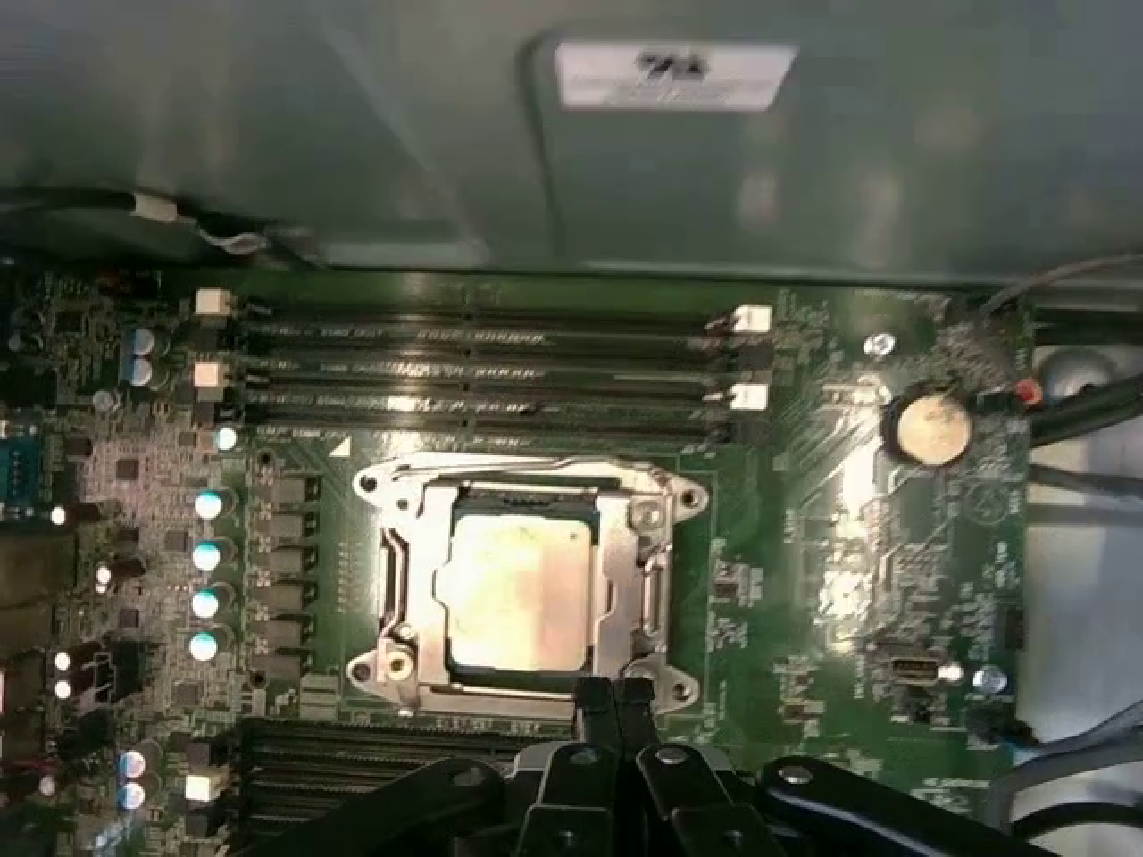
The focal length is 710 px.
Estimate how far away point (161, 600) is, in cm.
21.2
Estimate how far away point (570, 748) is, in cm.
11.8
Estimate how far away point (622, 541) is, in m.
0.199
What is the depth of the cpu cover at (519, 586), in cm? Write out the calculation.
Real size ≈ 8.2 cm
Opposite edges: (380, 582), (668, 592)
Size in pixels = √((668 - 380)² + (592 - 582)²) = 288 px
Distance = focal length × real size / size in pixels = 710 × 8.2 / 288 = 20.2 cm
